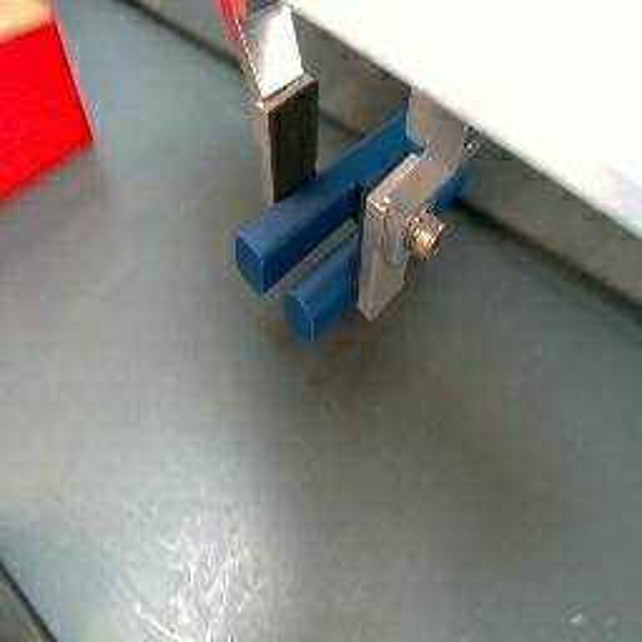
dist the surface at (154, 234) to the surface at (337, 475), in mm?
The distance is about 119 mm.
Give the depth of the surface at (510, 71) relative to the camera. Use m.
Roughly 0.062 m.
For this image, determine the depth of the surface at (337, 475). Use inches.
Close to 5.4 in.
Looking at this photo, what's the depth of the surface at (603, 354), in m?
I'd say 0.168 m.
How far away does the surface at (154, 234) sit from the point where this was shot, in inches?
The surface at (154, 234) sits about 7.2 in away.
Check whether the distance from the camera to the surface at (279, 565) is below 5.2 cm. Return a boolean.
False
